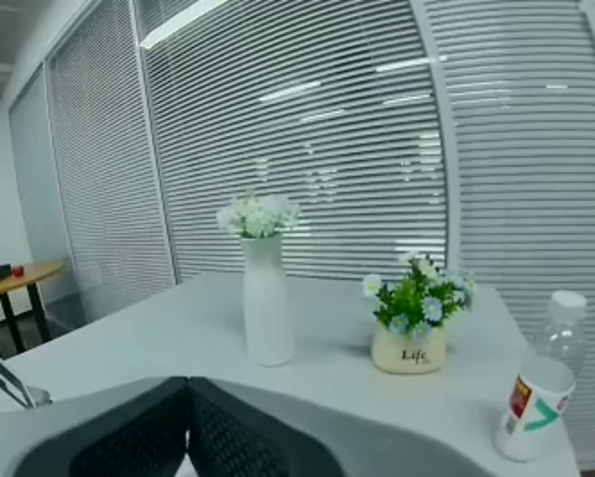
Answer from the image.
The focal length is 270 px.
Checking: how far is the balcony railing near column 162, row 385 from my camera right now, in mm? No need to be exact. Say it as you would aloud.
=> No balcony railing in view
